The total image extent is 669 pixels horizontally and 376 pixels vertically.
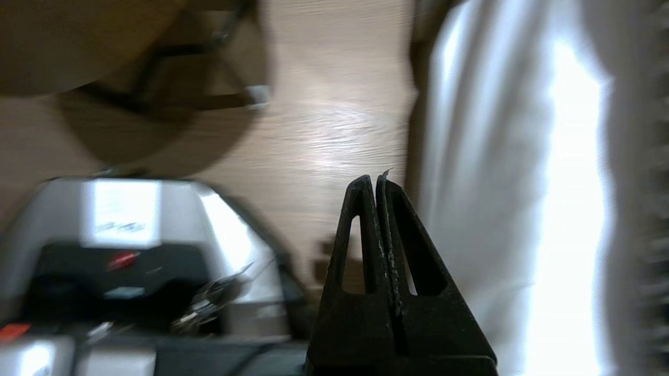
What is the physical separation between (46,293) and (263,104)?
1.916 ft

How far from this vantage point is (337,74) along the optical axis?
2.818ft

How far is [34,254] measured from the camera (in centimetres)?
59.3

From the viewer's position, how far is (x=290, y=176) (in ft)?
2.819

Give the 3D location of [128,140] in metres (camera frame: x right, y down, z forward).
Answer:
(-0.541, -0.130, 0.869)

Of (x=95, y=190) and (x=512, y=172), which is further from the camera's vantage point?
(x=95, y=190)

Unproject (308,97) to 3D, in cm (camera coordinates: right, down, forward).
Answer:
(-7.3, -23.7, 86.1)

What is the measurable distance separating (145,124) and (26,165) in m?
0.327

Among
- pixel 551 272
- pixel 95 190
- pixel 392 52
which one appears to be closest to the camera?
pixel 551 272

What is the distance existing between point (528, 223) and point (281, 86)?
29.58 inches

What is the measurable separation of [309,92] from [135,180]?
1.506 feet

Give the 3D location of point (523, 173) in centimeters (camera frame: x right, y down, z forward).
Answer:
(13.2, -1.2, 23.9)

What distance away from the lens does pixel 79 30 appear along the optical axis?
28.2cm

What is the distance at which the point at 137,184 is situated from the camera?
57.8 centimetres

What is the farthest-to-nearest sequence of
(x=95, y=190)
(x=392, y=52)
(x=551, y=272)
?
(x=392, y=52)
(x=95, y=190)
(x=551, y=272)

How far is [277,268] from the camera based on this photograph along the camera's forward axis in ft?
2.007

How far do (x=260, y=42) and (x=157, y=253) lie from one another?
581mm

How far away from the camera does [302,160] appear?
0.858 m

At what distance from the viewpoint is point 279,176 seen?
86.1 cm

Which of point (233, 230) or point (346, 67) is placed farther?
point (346, 67)

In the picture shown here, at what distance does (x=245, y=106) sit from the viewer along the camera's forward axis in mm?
867

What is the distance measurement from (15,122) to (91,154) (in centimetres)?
21.6

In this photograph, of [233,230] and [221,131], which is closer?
[233,230]
